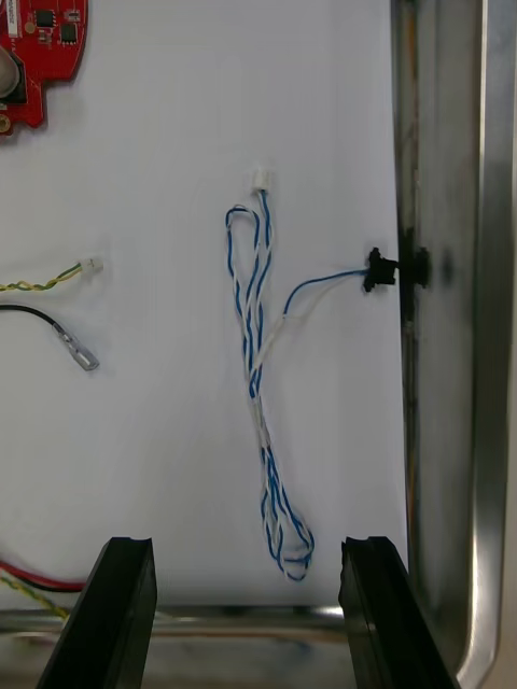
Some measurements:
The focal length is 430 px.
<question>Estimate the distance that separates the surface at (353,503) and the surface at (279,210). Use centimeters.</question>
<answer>11.6 cm.</answer>
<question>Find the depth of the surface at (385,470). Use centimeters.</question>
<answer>16.5 cm.</answer>
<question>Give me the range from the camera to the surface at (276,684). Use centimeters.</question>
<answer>15.4 cm.</answer>
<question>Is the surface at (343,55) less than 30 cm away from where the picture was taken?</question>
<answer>Yes.</answer>
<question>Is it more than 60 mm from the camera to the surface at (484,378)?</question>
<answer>Yes.</answer>
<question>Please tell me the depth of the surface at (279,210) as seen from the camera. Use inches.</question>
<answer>6.0 in.</answer>
